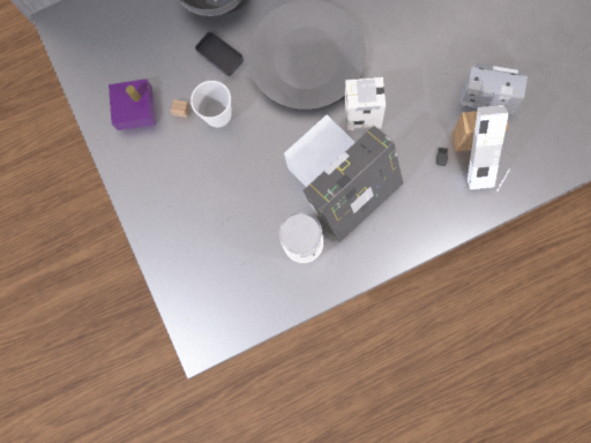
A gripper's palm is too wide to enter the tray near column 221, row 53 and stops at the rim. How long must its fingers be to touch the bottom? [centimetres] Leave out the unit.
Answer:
1
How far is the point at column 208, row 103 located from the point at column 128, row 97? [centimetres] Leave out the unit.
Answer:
15
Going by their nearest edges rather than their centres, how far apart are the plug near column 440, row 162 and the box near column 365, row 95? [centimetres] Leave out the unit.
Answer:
11
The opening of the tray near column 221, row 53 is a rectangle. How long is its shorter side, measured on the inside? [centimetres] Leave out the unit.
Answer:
4
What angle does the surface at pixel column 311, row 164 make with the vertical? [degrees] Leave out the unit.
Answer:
90
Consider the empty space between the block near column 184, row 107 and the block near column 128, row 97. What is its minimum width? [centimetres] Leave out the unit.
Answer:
4
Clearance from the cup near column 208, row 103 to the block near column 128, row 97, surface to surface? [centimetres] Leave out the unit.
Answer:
9
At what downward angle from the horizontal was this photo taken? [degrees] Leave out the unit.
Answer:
78
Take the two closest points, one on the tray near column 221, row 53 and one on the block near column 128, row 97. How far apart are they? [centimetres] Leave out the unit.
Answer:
11
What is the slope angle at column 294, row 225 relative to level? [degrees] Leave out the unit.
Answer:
0
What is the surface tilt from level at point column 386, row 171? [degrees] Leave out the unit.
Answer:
74
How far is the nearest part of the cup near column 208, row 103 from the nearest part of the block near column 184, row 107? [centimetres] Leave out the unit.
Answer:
3
